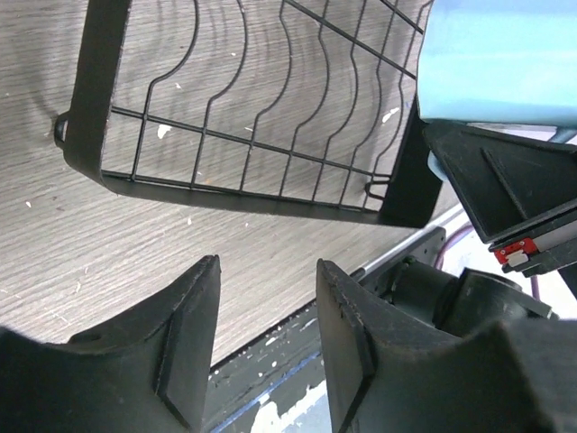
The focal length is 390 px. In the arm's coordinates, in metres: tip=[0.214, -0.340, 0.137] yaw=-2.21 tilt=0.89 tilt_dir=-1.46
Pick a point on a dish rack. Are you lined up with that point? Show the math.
Dish rack: at (242, 112)
Spot straight below the gripper: (135, 203)
Offset right in the image ≈ 0.080 m
Offset up in the image ≈ 0.050 m
Image right, in the arm's axes = (cos(yaw), sin(yaw)) = (cos(-2.21), sin(-2.21)) = (-0.597, -0.803)
Image up, in the arm's axes = (-sin(yaw), cos(yaw)) = (0.803, -0.597)
Move = offset right × image right + offset up × image up = 0.080 × (-0.597, -0.803) + 0.050 × (0.803, -0.597) = (-0.008, -0.094) m
New position = tip + move = (0.214, -0.340) + (-0.008, -0.094) = (0.206, -0.434) m
Length of the move = √((-0.008)² + (-0.094)²) = 0.094 m
Lined up (within 0.02 m)? 0.094 ≥ 0.02, so no
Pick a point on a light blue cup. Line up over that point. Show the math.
Light blue cup: at (532, 62)
Spot straight below the gripper: (135, 203)
Offset right in the image ≈ 0.142 m
Offset up in the image ≈ 0.078 m
Image right, in the arm's axes = (cos(yaw), sin(yaw)) = (cos(-2.21), sin(-2.21)) = (-0.597, -0.803)
Image up, in the arm's axes = (-sin(yaw), cos(yaw)) = (0.803, -0.597)
Move = offset right × image right + offset up × image up = 0.142 × (-0.597, -0.803) + 0.078 × (0.803, -0.597) = (-0.022, -0.161) m
New position = tip + move = (0.214, -0.340) + (-0.022, -0.161) = (0.192, -0.501) m
Length of the move = √((-0.022)² + (-0.161)²) = 0.162 m
Lined up already (within 0.02 m)? 0.162 ≥ 0.02, so no
